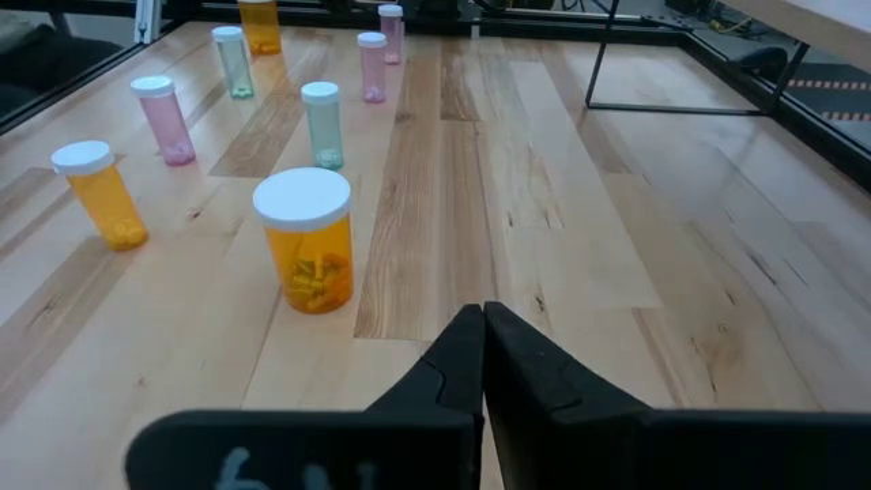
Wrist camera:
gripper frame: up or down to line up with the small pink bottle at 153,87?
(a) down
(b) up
b
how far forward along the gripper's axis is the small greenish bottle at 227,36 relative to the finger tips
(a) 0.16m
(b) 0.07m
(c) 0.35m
c
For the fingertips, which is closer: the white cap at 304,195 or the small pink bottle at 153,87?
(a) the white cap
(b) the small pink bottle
a
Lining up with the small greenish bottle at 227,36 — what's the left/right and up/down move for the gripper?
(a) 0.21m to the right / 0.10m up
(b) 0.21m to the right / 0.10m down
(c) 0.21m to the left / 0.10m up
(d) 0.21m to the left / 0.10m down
c
